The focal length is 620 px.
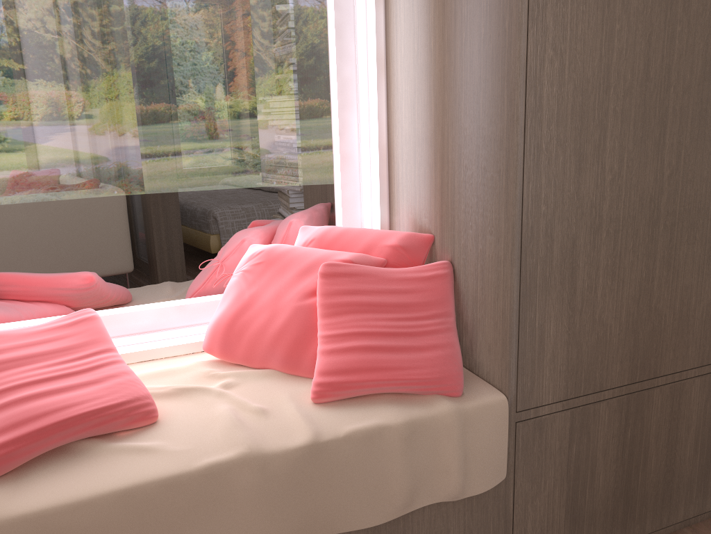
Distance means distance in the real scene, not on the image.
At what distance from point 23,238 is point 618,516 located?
1.70 meters

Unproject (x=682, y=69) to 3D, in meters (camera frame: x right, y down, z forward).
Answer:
(0.73, -0.44, 1.38)

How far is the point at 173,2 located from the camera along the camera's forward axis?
161 centimetres

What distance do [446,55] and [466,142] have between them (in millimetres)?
218

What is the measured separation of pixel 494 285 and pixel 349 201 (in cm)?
66

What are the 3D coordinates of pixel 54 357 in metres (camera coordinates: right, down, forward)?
(-0.64, 0.19, 1.31)

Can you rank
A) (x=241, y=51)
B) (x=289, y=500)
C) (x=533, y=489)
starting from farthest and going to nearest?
(x=241, y=51), (x=533, y=489), (x=289, y=500)

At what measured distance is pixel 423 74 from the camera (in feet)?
5.11

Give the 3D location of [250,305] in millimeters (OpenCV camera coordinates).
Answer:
(-269, 99, 1575)

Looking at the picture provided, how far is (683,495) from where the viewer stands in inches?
66.6

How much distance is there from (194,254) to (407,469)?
34.3 inches

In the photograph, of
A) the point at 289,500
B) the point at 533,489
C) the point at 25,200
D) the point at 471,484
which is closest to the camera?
the point at 289,500

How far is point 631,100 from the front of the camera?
1342 millimetres

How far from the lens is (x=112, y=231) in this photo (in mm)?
1668

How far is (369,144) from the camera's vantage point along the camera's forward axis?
1837 mm

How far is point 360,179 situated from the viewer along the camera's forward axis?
6.20 feet

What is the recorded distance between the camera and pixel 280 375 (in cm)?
149

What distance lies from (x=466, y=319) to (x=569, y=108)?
0.54 metres

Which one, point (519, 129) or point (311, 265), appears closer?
point (519, 129)

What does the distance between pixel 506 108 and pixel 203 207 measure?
35.4 inches

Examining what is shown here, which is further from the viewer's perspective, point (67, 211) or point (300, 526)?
point (67, 211)

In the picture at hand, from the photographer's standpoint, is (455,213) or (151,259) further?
(151,259)

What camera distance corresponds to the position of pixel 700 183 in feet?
4.84
